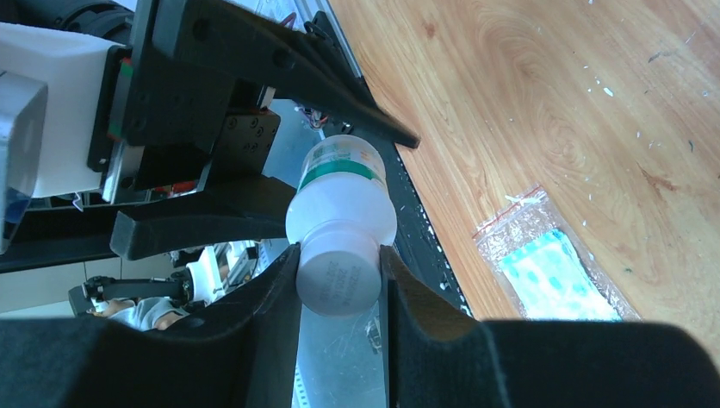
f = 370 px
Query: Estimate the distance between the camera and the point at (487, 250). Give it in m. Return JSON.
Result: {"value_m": 0.364}
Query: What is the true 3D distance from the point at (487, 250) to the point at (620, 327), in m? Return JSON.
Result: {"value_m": 0.348}
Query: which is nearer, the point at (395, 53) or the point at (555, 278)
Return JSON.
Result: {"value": "point at (555, 278)"}
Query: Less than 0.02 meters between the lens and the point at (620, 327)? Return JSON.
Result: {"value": false}
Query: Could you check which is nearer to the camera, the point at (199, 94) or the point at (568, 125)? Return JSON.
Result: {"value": "point at (199, 94)"}
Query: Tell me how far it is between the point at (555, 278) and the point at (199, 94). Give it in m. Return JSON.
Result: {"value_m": 0.300}
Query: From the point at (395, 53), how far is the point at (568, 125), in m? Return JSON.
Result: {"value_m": 0.228}
